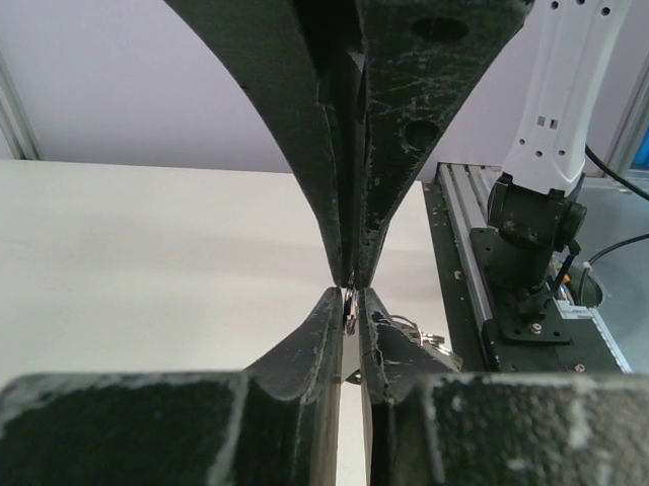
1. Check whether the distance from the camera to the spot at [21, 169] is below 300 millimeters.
Nope
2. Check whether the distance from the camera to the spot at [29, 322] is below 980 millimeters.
Yep
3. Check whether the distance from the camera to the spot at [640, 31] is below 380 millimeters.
Nope
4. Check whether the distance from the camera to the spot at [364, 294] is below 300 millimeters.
Yep
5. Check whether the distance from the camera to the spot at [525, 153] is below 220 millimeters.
Nope
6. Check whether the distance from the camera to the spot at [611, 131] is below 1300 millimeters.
Yep
